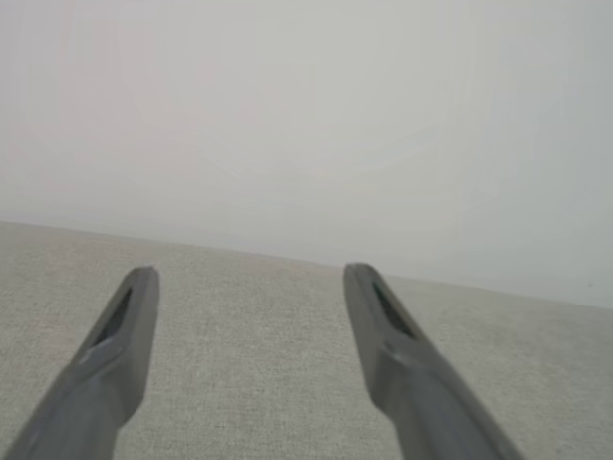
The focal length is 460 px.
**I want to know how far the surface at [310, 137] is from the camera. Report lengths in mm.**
That's 573 millimeters.

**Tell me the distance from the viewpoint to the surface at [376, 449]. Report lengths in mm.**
Roughly 268 millimeters from the viewpoint.

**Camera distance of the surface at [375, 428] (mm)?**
I'd estimate 282 millimeters.

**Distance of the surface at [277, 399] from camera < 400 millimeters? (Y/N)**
Y

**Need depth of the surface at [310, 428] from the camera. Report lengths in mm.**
Depth: 270 millimeters.

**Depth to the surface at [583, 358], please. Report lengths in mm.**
412 millimeters, roughly.

